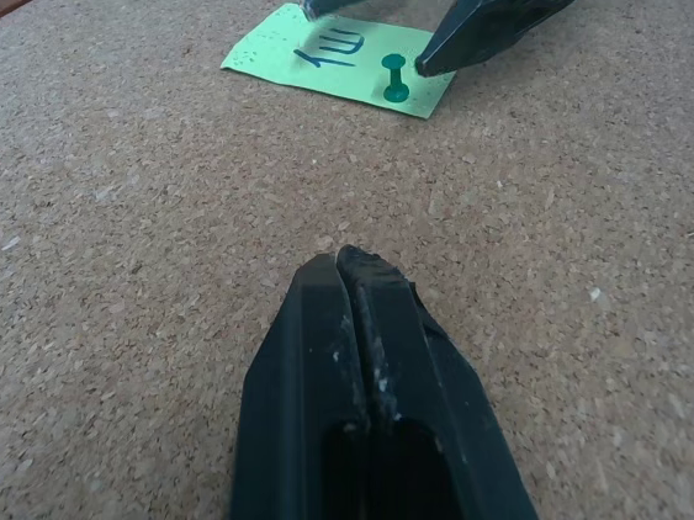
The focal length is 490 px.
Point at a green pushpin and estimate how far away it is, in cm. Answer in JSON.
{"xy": [396, 94], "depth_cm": 14.6}
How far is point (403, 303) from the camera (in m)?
0.077
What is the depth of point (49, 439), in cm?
8.8
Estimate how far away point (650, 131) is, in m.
0.133
